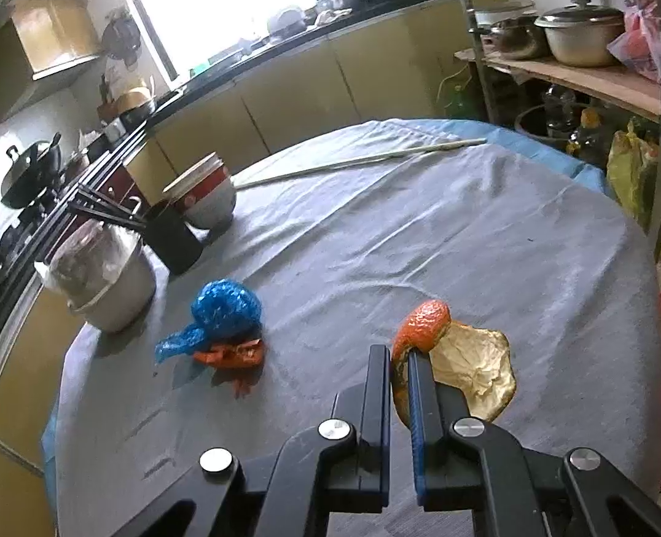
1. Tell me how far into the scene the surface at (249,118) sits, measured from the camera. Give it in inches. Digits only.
58.9
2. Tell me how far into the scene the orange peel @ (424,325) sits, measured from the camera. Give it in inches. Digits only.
4.4
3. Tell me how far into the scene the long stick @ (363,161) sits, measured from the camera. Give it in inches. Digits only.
23.4
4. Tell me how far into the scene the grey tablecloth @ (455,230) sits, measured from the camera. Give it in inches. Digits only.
15.3
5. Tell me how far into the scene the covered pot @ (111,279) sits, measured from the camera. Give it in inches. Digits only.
19.4
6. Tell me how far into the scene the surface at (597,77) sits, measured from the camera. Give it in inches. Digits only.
22.0
